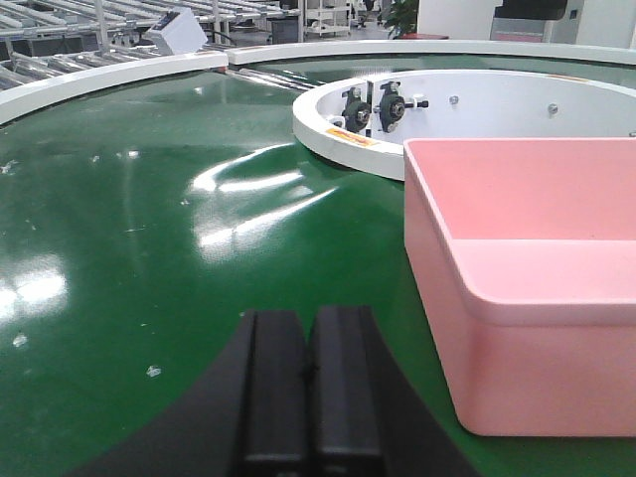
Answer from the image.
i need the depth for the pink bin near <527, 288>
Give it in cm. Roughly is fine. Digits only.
40
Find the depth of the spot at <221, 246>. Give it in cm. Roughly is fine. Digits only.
48
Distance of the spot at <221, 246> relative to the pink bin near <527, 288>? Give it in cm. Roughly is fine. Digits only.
27
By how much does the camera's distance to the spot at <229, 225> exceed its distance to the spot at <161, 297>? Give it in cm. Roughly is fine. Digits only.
12
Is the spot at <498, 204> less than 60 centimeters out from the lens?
Yes
